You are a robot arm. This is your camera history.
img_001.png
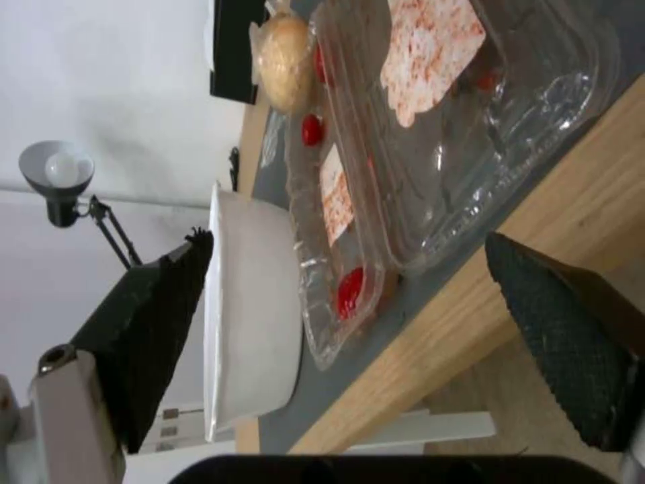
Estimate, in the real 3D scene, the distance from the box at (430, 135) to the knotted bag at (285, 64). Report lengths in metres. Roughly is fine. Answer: 0.21
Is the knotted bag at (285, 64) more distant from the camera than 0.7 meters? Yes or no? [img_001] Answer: no
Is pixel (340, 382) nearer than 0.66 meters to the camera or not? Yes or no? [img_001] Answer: yes
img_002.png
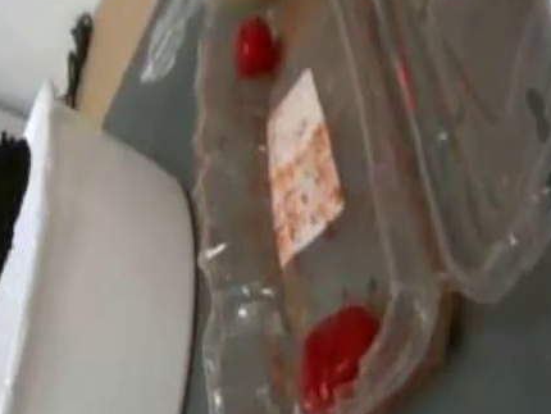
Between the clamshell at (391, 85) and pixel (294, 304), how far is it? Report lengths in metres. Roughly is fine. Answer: 0.08
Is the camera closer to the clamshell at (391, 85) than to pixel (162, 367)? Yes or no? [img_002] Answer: yes
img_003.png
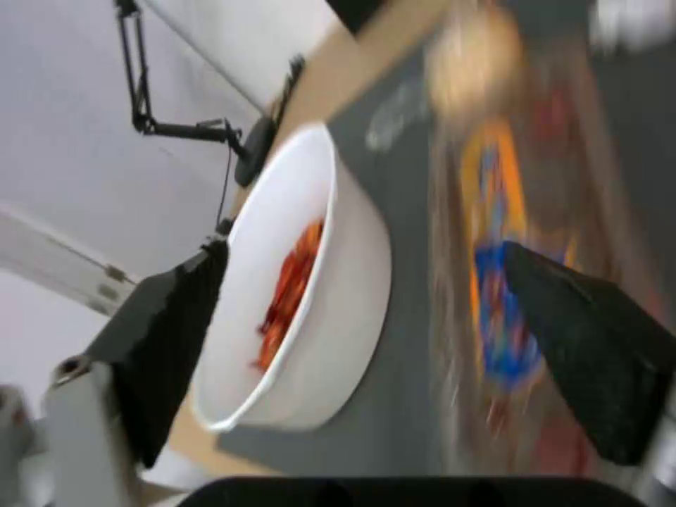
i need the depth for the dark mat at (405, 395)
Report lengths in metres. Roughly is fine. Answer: 0.27
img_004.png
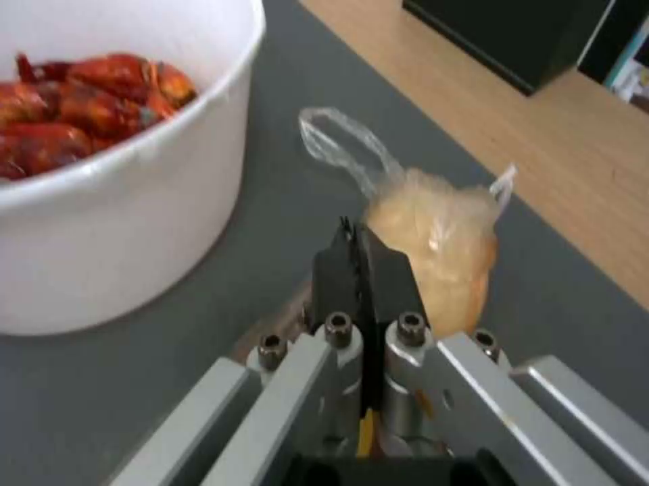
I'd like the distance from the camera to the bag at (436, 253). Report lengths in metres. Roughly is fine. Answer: 0.17
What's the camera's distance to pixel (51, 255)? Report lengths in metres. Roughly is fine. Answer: 0.13
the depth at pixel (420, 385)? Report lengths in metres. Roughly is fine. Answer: 0.09
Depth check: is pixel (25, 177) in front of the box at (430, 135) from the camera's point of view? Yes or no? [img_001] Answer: no
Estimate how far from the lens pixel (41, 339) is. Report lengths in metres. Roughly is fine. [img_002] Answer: 0.27
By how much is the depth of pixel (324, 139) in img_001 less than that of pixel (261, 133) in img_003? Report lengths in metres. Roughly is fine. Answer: 0.48
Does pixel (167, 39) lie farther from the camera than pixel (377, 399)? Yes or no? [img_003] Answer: yes
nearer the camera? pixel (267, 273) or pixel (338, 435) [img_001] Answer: pixel (338, 435)
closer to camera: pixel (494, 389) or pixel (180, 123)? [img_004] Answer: pixel (494, 389)
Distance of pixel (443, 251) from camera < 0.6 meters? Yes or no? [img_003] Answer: yes
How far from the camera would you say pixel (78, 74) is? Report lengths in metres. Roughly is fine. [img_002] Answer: 0.88
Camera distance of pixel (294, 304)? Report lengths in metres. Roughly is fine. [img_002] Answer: 0.24
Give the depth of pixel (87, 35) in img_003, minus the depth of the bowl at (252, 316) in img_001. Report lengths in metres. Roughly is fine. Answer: 0.49
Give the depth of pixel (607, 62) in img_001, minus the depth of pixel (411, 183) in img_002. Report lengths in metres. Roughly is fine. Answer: -0.08
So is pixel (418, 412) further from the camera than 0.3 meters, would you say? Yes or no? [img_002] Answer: no
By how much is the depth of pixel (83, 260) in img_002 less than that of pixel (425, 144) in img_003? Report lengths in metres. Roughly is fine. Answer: 0.06
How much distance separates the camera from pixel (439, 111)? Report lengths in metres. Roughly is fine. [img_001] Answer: 0.17
